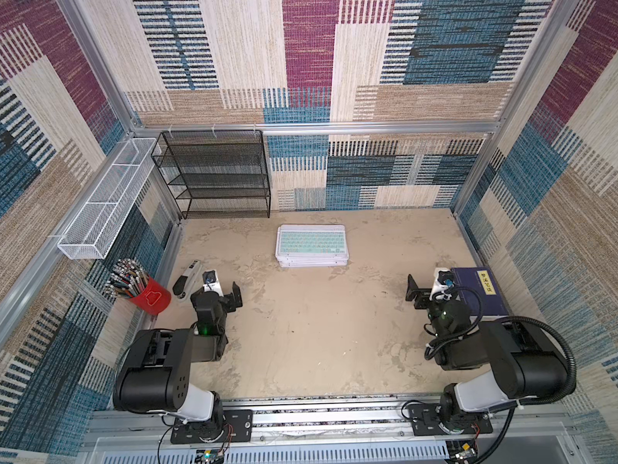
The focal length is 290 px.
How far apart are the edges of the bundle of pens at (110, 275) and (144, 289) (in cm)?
10.0
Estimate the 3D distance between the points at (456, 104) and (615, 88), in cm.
37.1
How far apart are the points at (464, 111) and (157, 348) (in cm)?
106.8
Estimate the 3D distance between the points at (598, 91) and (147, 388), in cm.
106.8
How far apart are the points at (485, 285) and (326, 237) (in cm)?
56.4
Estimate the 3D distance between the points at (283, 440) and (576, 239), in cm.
87.6
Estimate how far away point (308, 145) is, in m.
1.035
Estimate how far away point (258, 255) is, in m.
1.095
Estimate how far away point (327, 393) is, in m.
0.804
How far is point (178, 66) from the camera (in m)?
0.816
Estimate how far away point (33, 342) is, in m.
0.611
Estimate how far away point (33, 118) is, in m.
0.614
